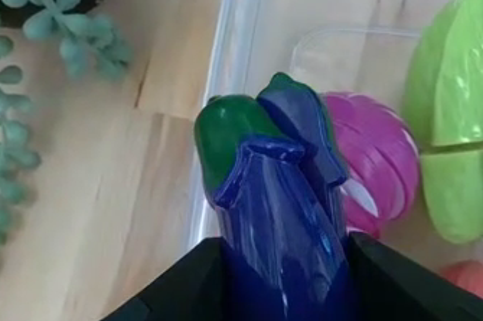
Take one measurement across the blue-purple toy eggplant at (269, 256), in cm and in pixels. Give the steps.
True size ~ 2.3 cm
Edges: (226, 262), (342, 248)
Apparent size = sqrt((342 - 226)**2 + (262 - 248)**2) = 117 px
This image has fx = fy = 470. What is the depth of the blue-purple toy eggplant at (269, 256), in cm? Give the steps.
Depth = focal length * true size / apparent size = 470 * 2.3 / 117 = 9.2 cm
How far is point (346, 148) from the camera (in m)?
0.127
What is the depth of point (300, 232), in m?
0.091
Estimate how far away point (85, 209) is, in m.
0.184
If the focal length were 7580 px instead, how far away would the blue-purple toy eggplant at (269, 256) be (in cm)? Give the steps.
Depth = focal length * true size / apparent size = 7580 * 2.3 / 117 = 149.0 cm
